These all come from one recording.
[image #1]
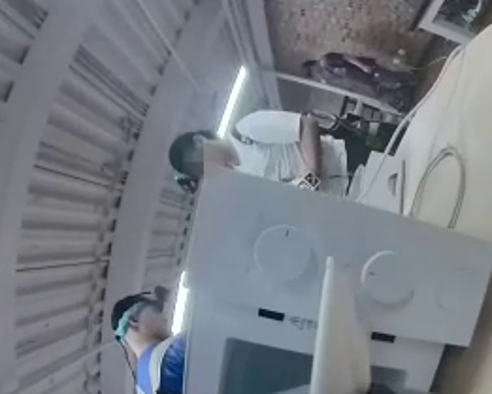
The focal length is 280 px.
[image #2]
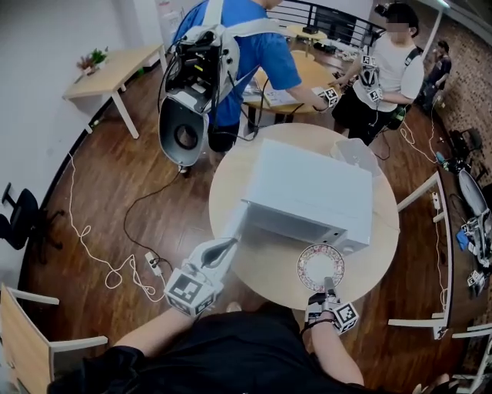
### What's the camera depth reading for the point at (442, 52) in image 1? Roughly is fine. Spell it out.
two hundred fifty-four centimetres

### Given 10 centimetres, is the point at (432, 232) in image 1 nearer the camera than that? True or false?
false

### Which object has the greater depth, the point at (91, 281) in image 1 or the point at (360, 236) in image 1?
the point at (91, 281) in image 1

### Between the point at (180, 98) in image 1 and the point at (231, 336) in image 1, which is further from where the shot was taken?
the point at (180, 98) in image 1

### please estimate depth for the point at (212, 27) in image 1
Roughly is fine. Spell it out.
three hundred twenty-seven centimetres

